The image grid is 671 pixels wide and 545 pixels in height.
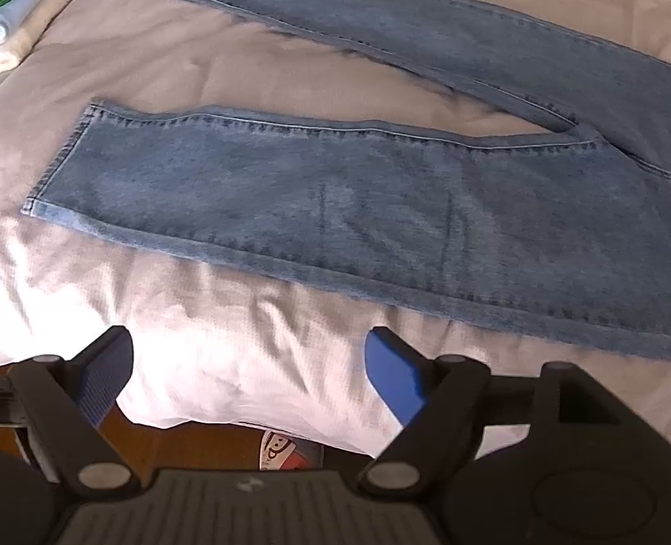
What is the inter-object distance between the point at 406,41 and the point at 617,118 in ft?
0.994

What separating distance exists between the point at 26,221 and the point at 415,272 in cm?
40.3

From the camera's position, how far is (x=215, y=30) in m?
0.593

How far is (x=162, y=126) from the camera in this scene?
1.660 feet

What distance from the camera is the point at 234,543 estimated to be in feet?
0.171

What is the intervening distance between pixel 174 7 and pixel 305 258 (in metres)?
0.439

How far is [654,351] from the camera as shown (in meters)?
0.431

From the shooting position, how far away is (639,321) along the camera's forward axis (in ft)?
1.445

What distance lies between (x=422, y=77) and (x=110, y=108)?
383mm

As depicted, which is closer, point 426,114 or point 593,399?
point 593,399

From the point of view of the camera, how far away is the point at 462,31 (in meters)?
0.607

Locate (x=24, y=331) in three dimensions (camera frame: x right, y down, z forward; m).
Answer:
(-0.333, 0.072, 0.461)

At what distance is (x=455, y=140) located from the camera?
51.1 centimetres

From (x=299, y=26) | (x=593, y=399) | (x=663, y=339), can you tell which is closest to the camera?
(x=593, y=399)

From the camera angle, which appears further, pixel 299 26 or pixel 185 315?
pixel 299 26

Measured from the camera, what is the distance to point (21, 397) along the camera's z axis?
0.250ft

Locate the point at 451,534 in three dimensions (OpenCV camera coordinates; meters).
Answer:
(0.016, 0.033, 0.055)

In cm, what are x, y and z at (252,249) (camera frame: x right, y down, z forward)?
(-7.5, -2.1, 44.9)

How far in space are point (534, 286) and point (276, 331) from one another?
24.6cm

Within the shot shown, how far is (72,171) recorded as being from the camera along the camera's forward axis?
1.561ft

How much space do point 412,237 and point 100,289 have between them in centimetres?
30.2

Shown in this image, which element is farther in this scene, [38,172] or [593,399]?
[38,172]

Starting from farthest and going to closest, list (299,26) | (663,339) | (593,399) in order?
(299,26) → (663,339) → (593,399)
